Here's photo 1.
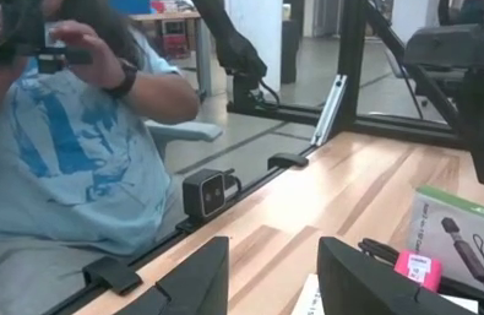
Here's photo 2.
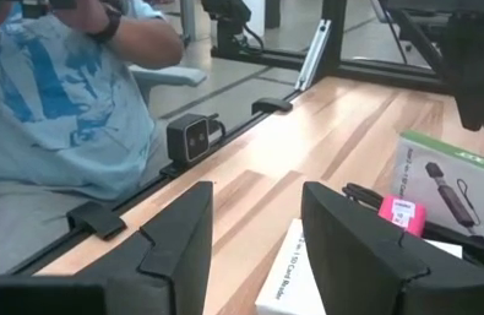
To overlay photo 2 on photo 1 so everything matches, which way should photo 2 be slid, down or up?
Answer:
Down.
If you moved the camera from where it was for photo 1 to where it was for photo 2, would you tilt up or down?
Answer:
Down.
